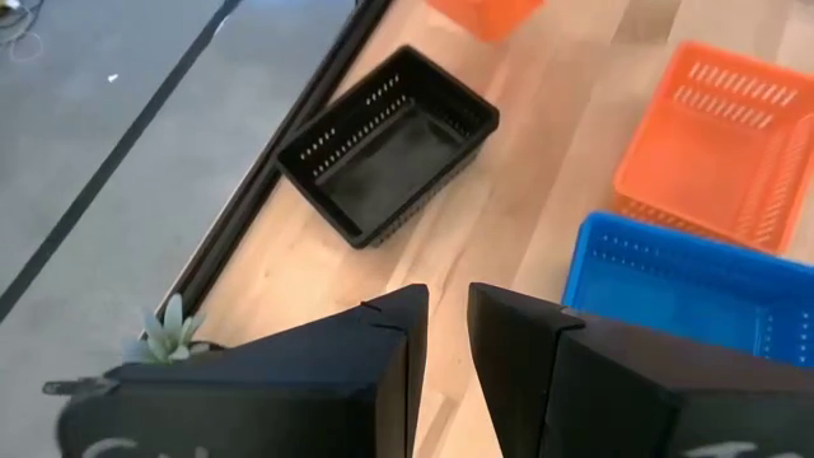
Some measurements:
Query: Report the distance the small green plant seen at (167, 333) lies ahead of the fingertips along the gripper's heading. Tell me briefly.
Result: Still 0.138 meters.
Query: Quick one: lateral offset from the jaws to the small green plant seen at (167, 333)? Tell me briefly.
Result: Looks like 0.174 meters left.
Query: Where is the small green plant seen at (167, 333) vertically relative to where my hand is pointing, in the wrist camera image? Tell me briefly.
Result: 0.102 meters down.
